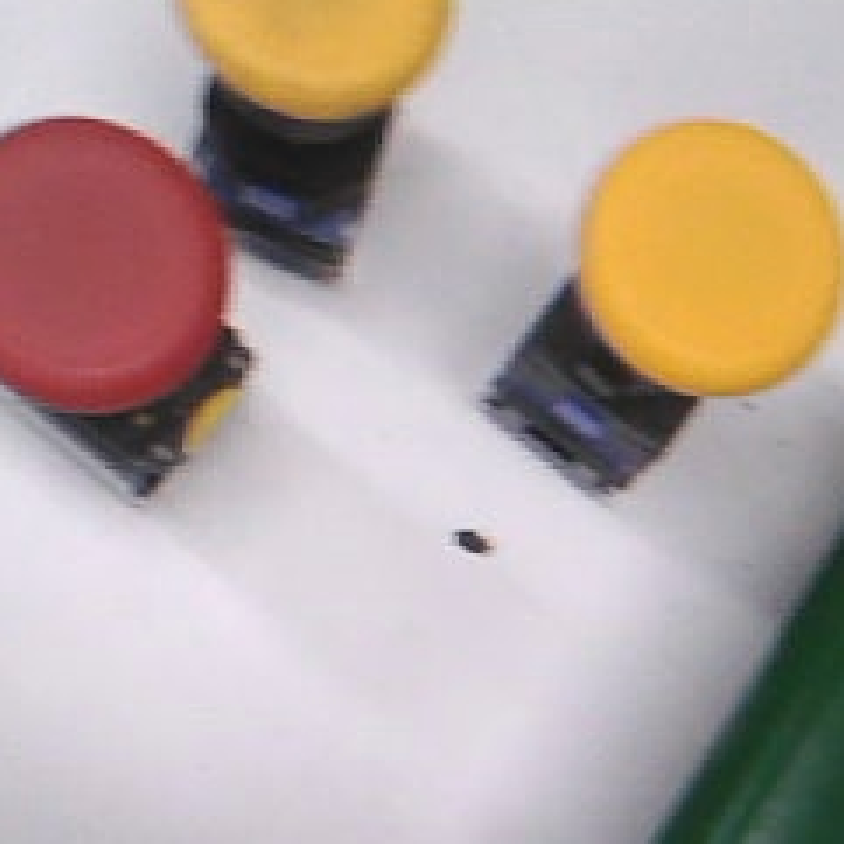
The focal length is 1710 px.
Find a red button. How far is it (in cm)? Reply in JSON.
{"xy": [75, 239], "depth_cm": 22.2}
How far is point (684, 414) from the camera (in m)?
0.273
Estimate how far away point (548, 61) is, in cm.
31.4
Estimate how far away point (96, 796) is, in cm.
28.9
